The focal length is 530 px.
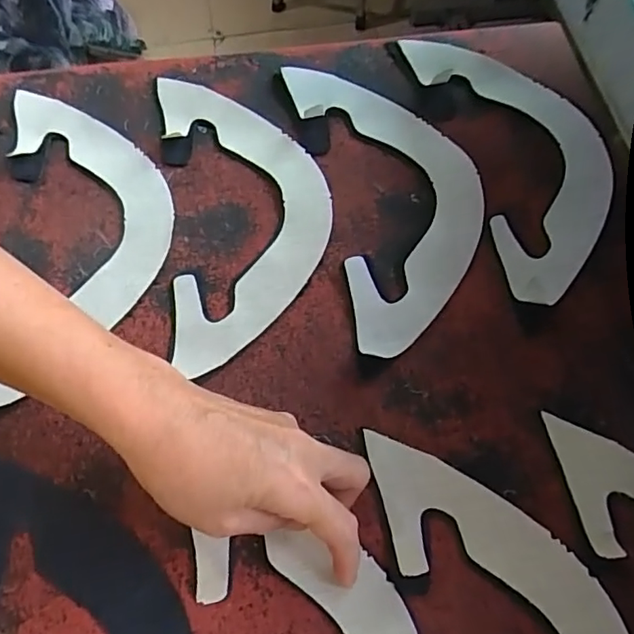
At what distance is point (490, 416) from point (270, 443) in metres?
0.150

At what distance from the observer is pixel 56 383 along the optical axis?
236 mm

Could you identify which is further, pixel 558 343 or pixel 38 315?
pixel 558 343

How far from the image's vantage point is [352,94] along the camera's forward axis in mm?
419

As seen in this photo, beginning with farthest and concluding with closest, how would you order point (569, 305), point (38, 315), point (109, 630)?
point (569, 305) → point (109, 630) → point (38, 315)

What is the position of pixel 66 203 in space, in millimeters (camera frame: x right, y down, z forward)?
(-184, -83, 386)

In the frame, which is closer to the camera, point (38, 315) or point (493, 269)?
point (38, 315)

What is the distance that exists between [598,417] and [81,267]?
35.2 centimetres

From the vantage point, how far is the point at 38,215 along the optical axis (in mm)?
382

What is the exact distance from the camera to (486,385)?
0.338 metres

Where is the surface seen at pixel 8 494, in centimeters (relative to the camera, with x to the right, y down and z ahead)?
(-18.0, 10.3, 30.7)

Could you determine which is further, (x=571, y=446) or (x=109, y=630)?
(x=571, y=446)

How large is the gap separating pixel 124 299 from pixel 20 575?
17.1 cm

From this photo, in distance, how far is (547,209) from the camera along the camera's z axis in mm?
387

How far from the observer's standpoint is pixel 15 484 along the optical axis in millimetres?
310

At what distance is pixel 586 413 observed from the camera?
33.1 cm

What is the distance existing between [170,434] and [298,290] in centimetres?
14.8

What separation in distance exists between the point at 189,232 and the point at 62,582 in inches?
9.03

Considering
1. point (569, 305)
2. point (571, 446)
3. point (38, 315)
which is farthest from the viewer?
point (569, 305)

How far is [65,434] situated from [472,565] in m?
0.250

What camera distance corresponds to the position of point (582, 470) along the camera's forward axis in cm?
31.6

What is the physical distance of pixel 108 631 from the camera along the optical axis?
0.282m

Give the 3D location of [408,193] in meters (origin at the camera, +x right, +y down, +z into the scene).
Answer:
(0.068, -0.092, 0.395)
